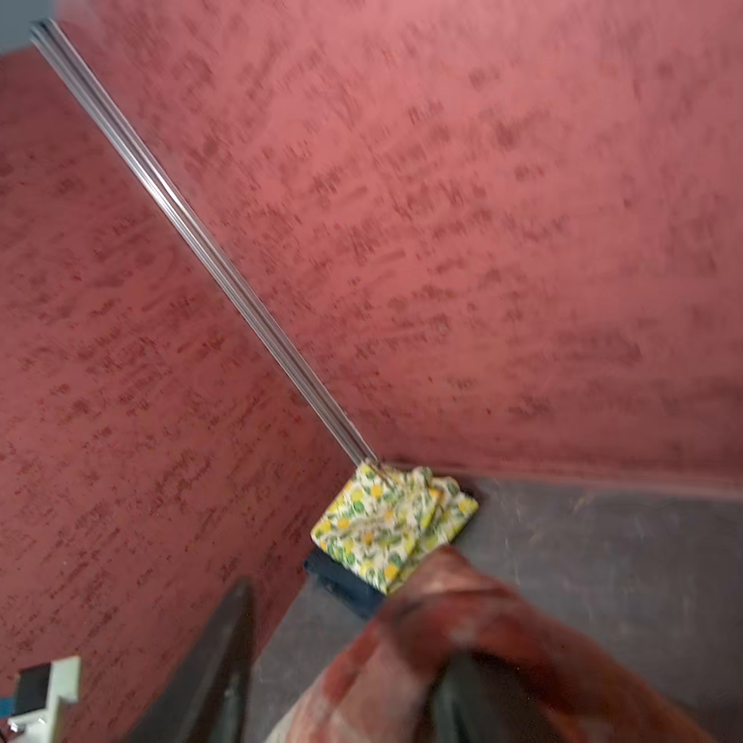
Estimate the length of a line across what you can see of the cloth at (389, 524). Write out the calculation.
Physical size ≈ 19.6 cm
Edges: (354, 573), (430, 470)
Apparent size = sqrt((430 - 354)^2 + (573 - 470)^2) = 128 px
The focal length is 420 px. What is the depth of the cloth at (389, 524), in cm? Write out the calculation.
Distance = focal length * physical size / apparent size = 420 * 19.6 / 128 = 64.3 cm
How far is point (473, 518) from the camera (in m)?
0.65
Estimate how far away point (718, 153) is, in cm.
30.9
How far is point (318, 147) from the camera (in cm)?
51.7
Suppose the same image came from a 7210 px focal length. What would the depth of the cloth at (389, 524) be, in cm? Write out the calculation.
Distance = focal length * physical size / apparent size = 7210 * 19.6 / 128 = 1104.0 cm
